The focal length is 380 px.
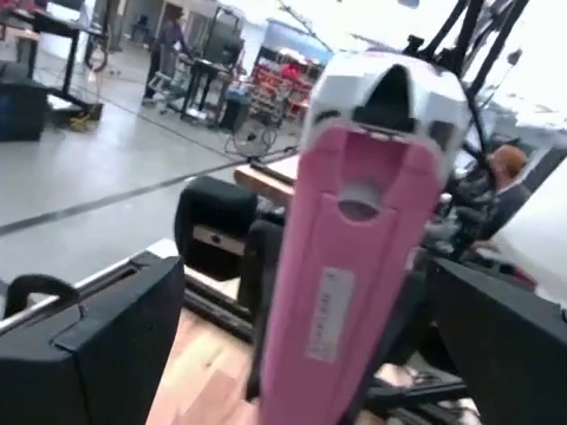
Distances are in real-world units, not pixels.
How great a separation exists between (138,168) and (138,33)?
2.66 meters

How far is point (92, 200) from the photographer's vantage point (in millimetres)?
2804

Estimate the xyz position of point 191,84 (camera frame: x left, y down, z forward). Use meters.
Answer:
(1.278, -1.782, 5.285)

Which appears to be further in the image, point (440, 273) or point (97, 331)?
point (440, 273)

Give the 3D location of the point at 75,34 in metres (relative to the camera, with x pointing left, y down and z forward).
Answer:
(2.050, -1.746, 3.672)

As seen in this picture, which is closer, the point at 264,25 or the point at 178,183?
the point at 178,183

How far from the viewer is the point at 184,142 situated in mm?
5149

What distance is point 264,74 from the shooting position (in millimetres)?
5135

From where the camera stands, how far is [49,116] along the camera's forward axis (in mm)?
3800

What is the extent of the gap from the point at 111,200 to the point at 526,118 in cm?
436.3

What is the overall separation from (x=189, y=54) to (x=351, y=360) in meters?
5.63

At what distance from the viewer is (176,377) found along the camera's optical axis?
558 mm

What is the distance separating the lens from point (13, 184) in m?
2.58

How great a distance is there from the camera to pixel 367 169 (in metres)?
0.10

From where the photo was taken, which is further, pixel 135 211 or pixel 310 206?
pixel 135 211

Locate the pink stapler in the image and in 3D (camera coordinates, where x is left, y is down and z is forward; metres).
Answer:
[352,224], at (-0.019, 0.003, 0.104)

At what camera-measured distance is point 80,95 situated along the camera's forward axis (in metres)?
4.48

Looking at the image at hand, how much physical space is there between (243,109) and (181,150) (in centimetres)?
108.4
